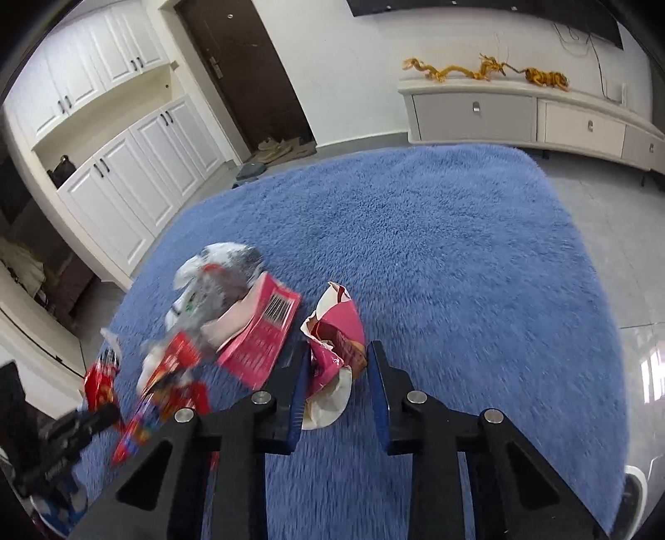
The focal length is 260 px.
Prompt: Could you work out the distance between pixel (x=372, y=125) and the pink carton at (x=262, y=337)?
Response: That's roughly 148 centimetres.

Prompt: Relative to the camera, is the dark door at (x=245, y=71) farther off than pixel (x=392, y=482)? True or false?
Response: true

Prompt: is the camera less than 26 centimetres away from the pink carton at (x=262, y=337)
True or false?
Response: true

Prompt: How far into the scene is pixel (x=372, y=125), counting from the camera?
Response: It's about 127 centimetres away.

Prompt: How far is pixel (x=298, y=364) from where the picture was taken?
Response: Pixel (x=298, y=364) sits about 10 centimetres away.

Prompt: Camera-to-pixel (x=311, y=75) range?
Response: I'd say 107 centimetres.

Prompt: From the camera's point of view, how much farther is pixel (x=152, y=288) than pixel (x=548, y=268)?
Response: Close to 16 centimetres.

Prompt: Find the distance between pixel (x=341, y=74) and the camera.
Response: Somewhere near 104 centimetres.

